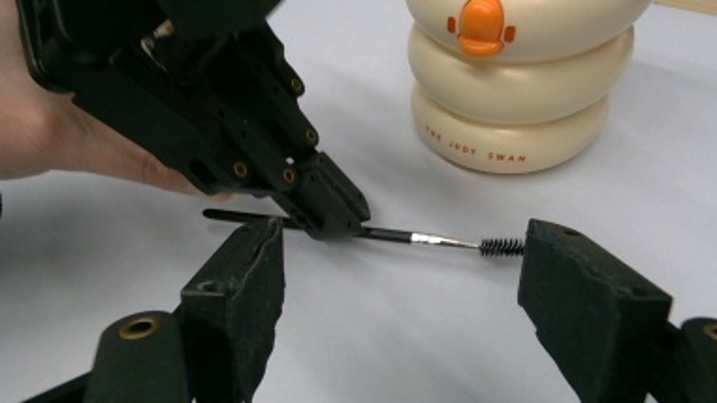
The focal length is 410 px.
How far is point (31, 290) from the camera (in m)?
0.217
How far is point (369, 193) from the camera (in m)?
0.220
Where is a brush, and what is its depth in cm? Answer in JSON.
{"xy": [493, 247], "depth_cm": 18.4}
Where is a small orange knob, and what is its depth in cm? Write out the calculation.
Position in the image: (480, 42)
Edge pixels: (462, 24), (503, 24)
Span in the image = 503 - 462 = 41 px
Actual span ~ 1.5 cm
Distance = focal length * actual span / span in the image = 410 * 1.5 / 41 = 15.0 cm
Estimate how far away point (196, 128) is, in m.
0.129
